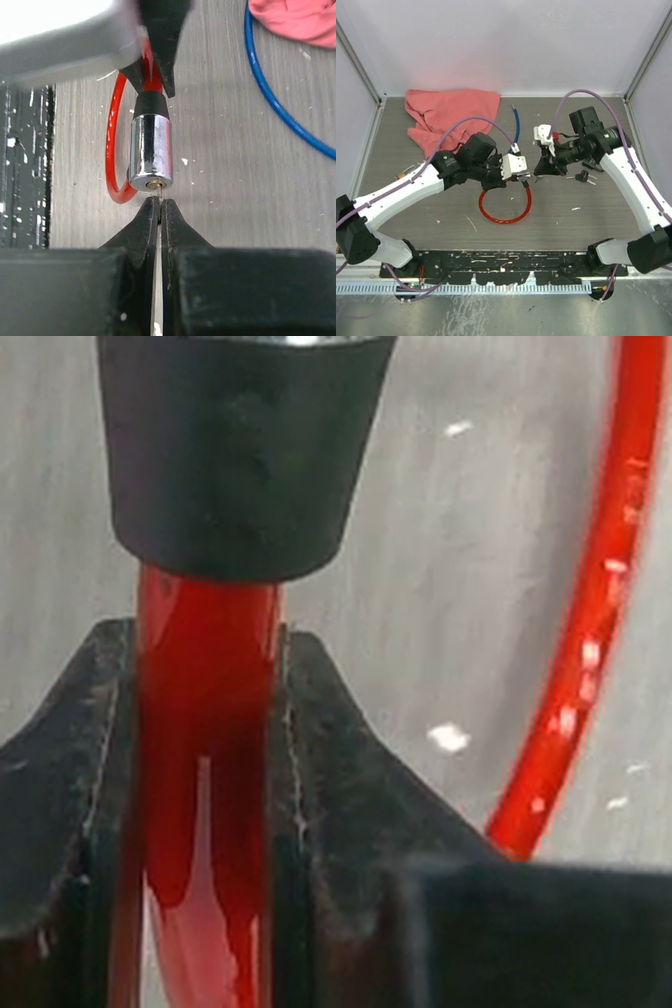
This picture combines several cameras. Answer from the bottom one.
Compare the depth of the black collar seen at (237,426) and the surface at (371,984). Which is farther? black collar seen at (237,426)
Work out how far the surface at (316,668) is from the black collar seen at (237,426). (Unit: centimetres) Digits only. 4
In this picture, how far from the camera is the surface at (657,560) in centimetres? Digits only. 32
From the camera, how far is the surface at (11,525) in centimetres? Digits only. 32
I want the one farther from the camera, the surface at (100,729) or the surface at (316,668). surface at (316,668)
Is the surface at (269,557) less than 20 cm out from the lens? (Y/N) Y
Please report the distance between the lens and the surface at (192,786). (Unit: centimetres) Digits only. 12
